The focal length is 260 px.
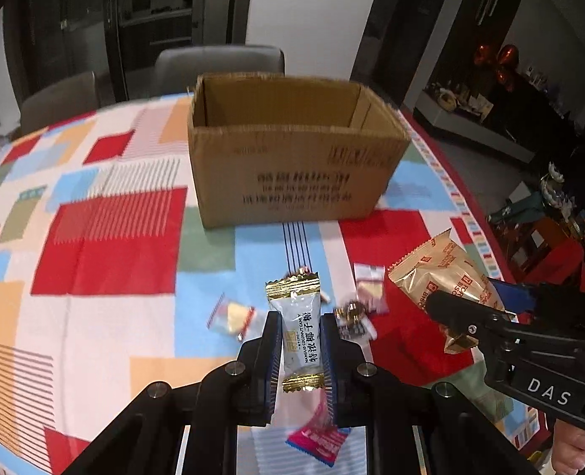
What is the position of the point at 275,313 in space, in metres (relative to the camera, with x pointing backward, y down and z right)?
(-0.116, 0.035, -0.008)

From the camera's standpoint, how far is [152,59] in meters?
2.300

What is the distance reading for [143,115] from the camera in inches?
18.92

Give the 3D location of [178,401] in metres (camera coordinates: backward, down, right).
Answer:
(-0.062, 0.050, -0.036)

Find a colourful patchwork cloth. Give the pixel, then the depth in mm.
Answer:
(106, 230), 303 mm

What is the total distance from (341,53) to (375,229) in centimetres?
125.7

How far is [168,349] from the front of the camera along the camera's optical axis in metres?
0.232

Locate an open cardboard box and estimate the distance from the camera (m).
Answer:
[291, 154], 0.244 m

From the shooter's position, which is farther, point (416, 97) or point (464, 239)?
point (416, 97)

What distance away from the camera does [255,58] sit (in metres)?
0.573

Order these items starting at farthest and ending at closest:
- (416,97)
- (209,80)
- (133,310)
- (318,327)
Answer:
1. (416,97)
2. (209,80)
3. (133,310)
4. (318,327)

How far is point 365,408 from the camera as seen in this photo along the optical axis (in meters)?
0.060

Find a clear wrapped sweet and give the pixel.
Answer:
(230,318)

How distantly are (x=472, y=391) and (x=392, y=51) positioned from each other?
3474 millimetres

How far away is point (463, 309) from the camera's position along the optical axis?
0.366 ft

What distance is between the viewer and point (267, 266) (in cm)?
30.7

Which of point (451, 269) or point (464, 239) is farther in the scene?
point (464, 239)

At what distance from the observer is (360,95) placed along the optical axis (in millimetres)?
335

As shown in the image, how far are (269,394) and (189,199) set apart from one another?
0.333 metres

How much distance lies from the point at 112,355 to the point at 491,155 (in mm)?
3555
